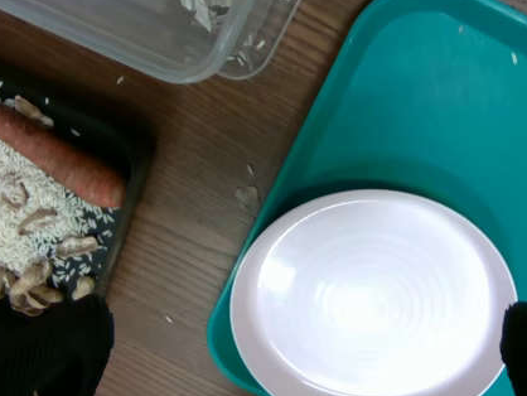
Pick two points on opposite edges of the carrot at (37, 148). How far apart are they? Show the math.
Actual size ≈ 2.1 cm
Edge pixels: (30, 159), (50, 131)
Size in pixels = √((50 − 30)² + (159 − 131)²) = 34 px
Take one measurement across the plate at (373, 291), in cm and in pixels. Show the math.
Actual size ≈ 19.0 cm
Edge pixels: (232, 294), (516, 294)
Size in pixels = 516 − 232 = 284 px
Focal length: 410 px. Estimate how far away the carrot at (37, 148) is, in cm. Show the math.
Depth = focal length × actual size / size in pixels = 410 × 2.1 / 34 = 25.3 cm
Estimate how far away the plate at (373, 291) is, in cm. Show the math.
Depth = focal length × actual size / size in pixels = 410 × 19.0 / 284 = 27.4 cm
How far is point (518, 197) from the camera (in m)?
0.260
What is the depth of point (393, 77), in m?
0.247
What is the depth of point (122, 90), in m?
0.265
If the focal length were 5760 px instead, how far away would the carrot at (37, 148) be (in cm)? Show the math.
Depth = focal length × actual size / size in pixels = 5760 × 2.1 / 34 = 355.8 cm
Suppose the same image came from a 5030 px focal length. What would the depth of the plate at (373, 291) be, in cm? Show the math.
Depth = focal length × actual size / size in pixels = 5030 × 19.0 / 284 = 336.5 cm
